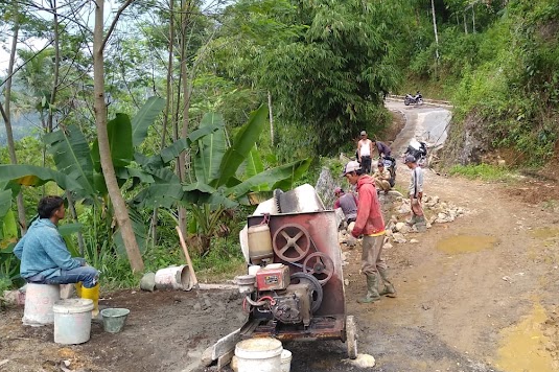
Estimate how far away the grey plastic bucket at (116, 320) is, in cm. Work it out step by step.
Edges: (99, 314), (129, 314)
True size ≈ 30.0 cm
Size in the image = 129 - 99 = 30 px
Focal length ≈ 590 px
Depth = focal length × true size / size in the image = 590 × 30.0 / 30 = 590.0 cm
